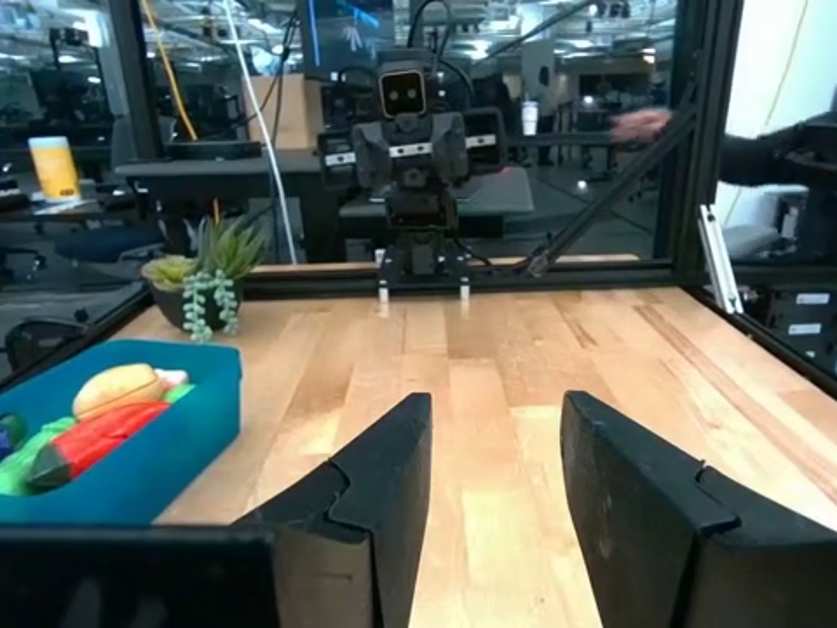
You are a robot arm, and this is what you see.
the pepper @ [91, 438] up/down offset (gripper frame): Down by 12 cm.
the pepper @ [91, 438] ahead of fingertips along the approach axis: 19 cm.
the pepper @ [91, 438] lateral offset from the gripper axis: Left by 22 cm.
